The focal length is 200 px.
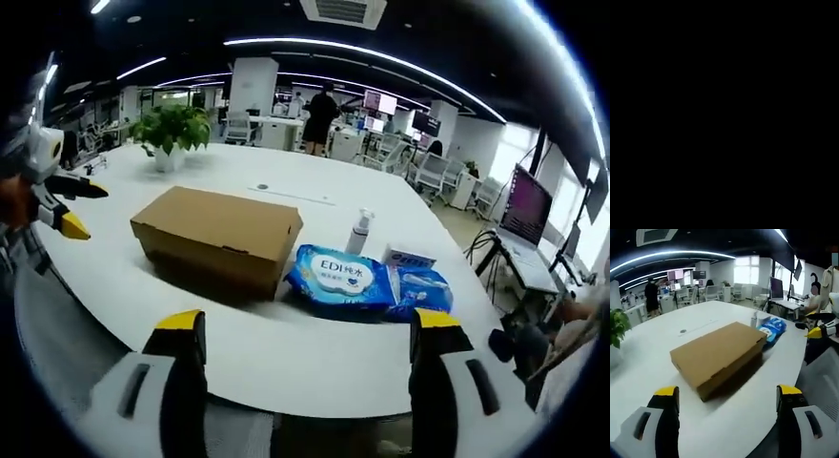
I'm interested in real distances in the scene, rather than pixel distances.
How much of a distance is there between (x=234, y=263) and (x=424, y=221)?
0.676 metres

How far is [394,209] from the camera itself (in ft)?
2.277

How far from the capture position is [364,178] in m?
0.951

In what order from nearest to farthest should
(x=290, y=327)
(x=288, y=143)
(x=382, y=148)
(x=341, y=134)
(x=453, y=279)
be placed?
(x=290, y=327)
(x=453, y=279)
(x=341, y=134)
(x=288, y=143)
(x=382, y=148)

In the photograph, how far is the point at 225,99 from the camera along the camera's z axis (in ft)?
15.448

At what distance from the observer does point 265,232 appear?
1.013 feet

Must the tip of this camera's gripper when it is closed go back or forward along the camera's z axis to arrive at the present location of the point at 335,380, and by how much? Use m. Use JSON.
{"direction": "forward", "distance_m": 0.079}

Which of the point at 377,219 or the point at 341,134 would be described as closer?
the point at 377,219

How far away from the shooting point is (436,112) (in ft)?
14.661

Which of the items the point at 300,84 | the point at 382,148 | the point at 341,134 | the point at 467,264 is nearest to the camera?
the point at 467,264

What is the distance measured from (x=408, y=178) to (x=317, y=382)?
342.7 centimetres

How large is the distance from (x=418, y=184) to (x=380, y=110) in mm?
1411

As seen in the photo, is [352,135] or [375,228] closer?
[375,228]

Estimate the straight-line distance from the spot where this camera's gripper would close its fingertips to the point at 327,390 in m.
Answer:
0.172

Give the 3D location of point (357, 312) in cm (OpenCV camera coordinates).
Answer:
(8.7, 14.7, 31.0)

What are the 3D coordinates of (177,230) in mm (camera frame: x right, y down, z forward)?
(-204, 8, 273)

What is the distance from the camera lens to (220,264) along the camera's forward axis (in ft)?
0.923

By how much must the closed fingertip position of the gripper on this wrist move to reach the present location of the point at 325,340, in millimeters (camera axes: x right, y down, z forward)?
(18, 115, 133)

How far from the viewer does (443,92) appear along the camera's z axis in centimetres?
362.2

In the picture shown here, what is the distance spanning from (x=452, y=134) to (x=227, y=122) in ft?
20.505

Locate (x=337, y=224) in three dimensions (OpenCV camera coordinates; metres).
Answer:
(0.087, -0.002, 0.540)

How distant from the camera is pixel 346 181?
846 millimetres

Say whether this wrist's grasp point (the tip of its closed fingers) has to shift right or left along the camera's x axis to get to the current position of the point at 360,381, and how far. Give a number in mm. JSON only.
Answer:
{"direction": "right", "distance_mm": 62}

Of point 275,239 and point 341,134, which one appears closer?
point 275,239

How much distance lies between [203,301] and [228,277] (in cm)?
6.0

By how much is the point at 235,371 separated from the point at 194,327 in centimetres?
18.6

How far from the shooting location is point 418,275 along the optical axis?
31.9 cm
